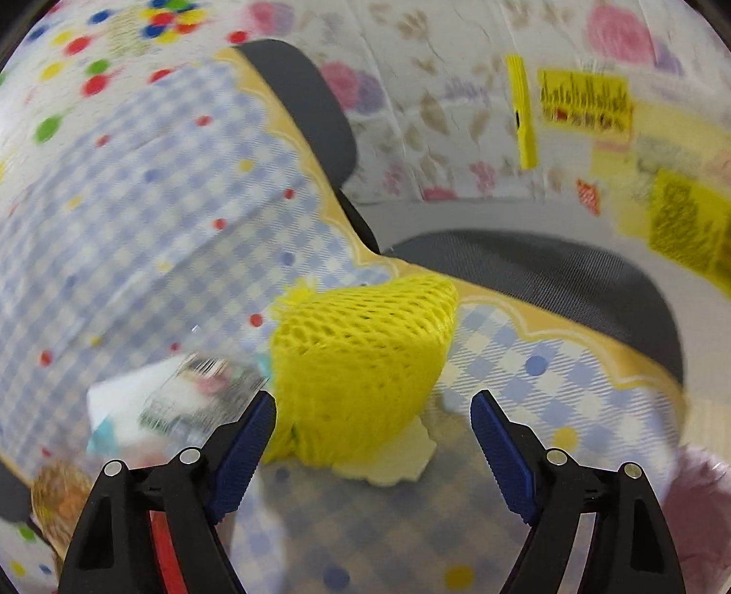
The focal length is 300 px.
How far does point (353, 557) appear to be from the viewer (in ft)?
0.363

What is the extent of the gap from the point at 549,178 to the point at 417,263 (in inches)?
11.46

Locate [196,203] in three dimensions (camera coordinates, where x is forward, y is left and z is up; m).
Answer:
(0.258, 0.172, 0.097)

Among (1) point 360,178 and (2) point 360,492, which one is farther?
(1) point 360,178

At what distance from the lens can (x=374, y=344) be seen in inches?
6.21

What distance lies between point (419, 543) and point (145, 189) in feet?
1.188

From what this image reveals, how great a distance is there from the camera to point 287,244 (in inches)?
12.72

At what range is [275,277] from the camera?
324 mm

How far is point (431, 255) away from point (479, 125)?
0.271 meters

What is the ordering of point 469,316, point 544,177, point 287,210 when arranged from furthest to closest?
point 544,177
point 287,210
point 469,316

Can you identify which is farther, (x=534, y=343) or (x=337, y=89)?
(x=337, y=89)

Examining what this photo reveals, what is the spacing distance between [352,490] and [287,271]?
0.245 m

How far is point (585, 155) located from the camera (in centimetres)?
31.1

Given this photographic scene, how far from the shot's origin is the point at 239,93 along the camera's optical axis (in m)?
0.261

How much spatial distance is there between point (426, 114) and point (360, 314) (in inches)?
16.62

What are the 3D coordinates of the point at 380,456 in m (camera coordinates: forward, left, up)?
(0.148, -0.008, -0.088)

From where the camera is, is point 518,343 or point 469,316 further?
point 469,316

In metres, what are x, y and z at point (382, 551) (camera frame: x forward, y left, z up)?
(0.110, -0.008, -0.128)

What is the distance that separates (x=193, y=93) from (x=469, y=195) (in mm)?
464

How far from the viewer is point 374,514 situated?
0.130 meters

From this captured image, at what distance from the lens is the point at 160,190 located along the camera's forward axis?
23.6 cm

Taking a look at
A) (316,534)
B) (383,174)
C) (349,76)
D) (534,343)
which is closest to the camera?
(316,534)

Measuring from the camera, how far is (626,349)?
0.133 m
